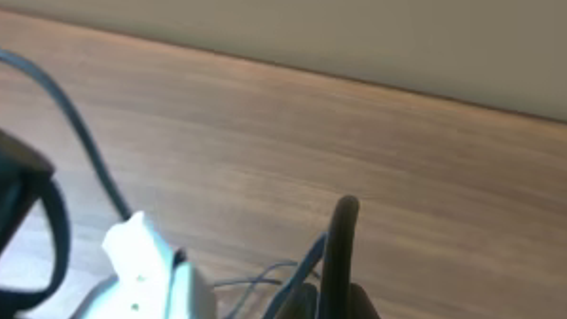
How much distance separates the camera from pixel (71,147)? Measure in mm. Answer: 691
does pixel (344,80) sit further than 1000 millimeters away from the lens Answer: nope
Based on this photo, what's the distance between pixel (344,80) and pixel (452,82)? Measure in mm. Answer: 122
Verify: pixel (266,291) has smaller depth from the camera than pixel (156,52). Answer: yep
